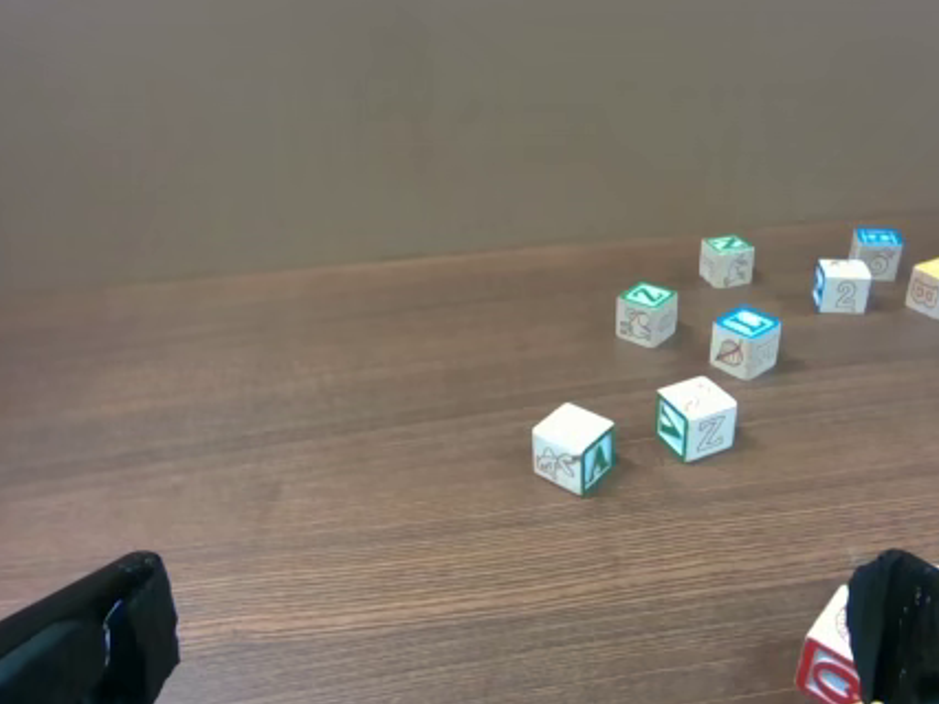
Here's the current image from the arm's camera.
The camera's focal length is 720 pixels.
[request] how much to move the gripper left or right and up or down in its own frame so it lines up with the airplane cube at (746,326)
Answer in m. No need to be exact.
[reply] It's 0.13 meters to the right and 0.11 meters down in the gripper's frame.
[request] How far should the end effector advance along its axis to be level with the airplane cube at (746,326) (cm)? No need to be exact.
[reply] 32 centimeters ahead.
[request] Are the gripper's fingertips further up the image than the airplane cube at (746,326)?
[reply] No.
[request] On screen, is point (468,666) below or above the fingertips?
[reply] Point (468,666) appears below the fingertips in the photo.
